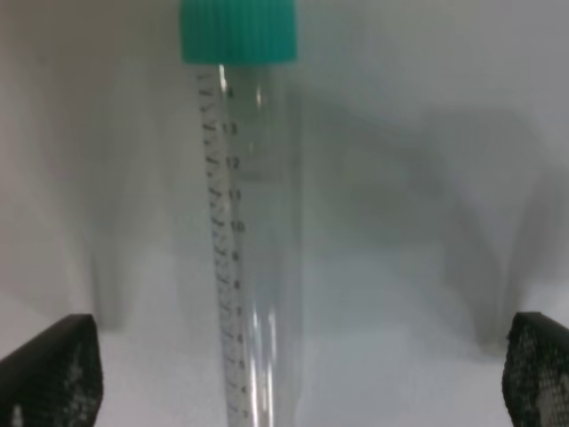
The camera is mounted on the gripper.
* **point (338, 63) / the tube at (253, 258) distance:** 4.7 cm
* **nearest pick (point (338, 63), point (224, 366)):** point (338, 63)
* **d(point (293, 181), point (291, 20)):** 3.4 cm
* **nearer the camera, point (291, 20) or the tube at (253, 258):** point (291, 20)
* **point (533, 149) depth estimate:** 11.7 cm
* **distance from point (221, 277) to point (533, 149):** 7.4 cm
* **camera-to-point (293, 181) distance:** 11.9 cm
